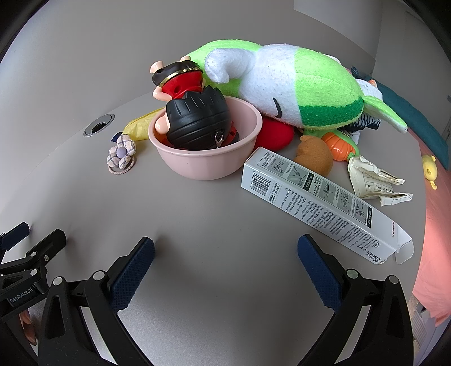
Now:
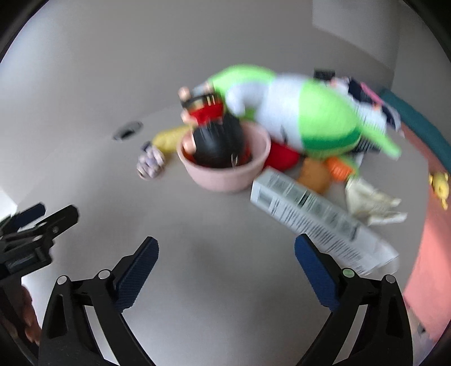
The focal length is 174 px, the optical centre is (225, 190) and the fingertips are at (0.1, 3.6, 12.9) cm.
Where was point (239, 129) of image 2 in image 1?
[222, 103]
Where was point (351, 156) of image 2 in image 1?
[347, 133]
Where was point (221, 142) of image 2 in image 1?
[201, 118]
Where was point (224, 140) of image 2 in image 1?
[205, 115]
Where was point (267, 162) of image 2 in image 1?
[258, 142]
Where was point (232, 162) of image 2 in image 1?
[216, 142]
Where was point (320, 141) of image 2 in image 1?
[321, 112]
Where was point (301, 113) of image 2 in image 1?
[298, 78]
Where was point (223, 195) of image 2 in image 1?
[207, 183]
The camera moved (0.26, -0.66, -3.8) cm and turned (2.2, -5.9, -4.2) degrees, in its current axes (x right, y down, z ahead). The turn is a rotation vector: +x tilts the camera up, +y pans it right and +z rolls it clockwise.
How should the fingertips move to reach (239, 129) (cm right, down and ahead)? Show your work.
Same point in image 1: (222, 103)
Lens distortion: too large to triangulate
Depth ≈ 17.0 cm
Right of the camera ≈ 1.4 cm
Down from the camera ≈ -6.2 cm
Offset = (right, down, depth) - fingertips = (1.4, -6.2, 17.0) - (0.1, 3.6, 12.9) = (1.3, -9.8, 4.1) cm
Is that point where the fingertips would close? no
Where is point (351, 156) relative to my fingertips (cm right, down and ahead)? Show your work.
Same point in image 1: (347, 133)
Lens distortion: too large to triangulate
Depth ≈ 21.3 cm
Right of the camera ≈ 19.5 cm
Down from the camera ≈ -5.3 cm
Offset = (right, down, depth) - fingertips = (19.5, -5.3, 21.3) - (0.1, 3.6, 12.9) = (19.4, -8.9, 8.4) cm
Is that point where the fingertips would close? no
